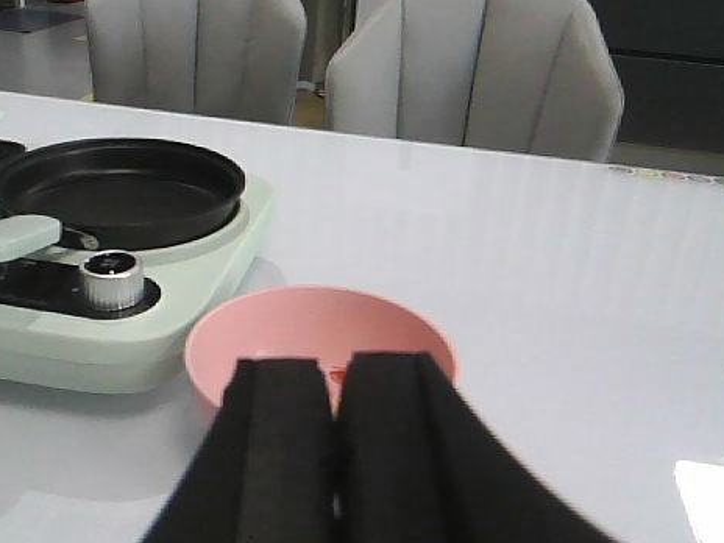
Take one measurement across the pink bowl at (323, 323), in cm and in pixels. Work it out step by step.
Actual span: about 13.1 cm
Edge pixels: (184, 353), (445, 337)
Span in the image = sqrt((445 - 184)^2 + (353 - 337)^2) = 261 px
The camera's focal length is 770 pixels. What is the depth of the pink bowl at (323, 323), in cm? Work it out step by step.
Depth = focal length * actual span / span in the image = 770 * 13.1 / 261 = 38.6 cm
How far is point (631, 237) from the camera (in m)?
0.68
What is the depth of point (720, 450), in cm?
41.5
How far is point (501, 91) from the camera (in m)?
1.29
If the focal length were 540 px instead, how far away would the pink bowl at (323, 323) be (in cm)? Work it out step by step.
Depth = focal length * actual span / span in the image = 540 * 13.1 / 261 = 27.1 cm
